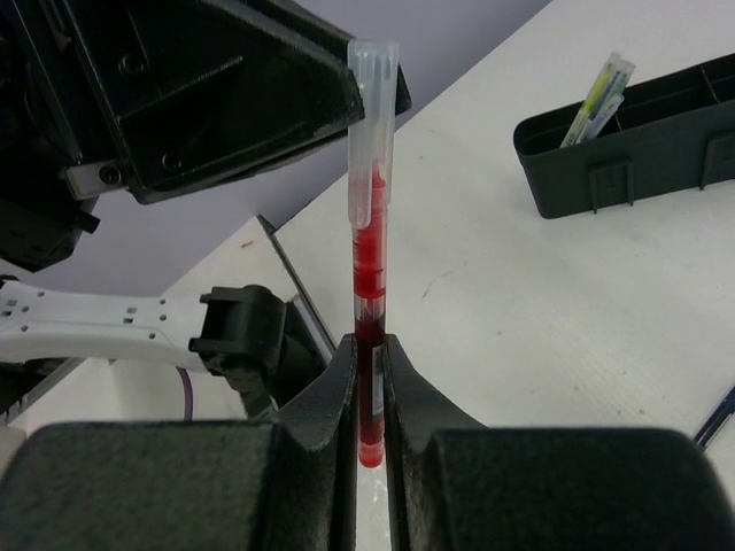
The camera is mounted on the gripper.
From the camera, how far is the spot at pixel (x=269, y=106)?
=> About 0.115 m.
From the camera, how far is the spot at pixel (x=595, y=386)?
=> About 0.378 m.
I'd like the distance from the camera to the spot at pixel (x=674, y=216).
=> About 0.417 m.
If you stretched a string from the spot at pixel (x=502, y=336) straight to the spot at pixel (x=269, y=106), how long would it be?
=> About 0.368 m.
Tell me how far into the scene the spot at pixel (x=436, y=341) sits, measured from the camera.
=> About 0.466 m.
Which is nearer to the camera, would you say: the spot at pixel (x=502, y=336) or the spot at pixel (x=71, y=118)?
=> The spot at pixel (x=71, y=118).
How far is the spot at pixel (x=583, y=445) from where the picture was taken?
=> About 0.033 m.
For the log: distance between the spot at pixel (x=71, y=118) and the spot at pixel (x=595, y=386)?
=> About 0.393 m.
